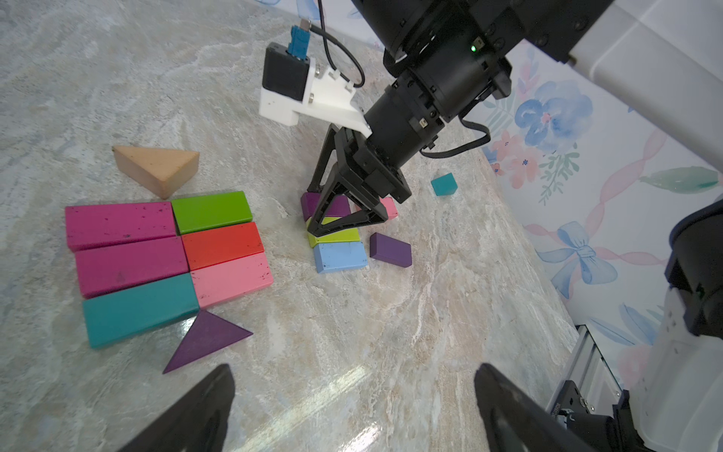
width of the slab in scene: 1.2 inches
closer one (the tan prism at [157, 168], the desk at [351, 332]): the tan prism
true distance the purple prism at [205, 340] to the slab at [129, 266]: 2.9 inches
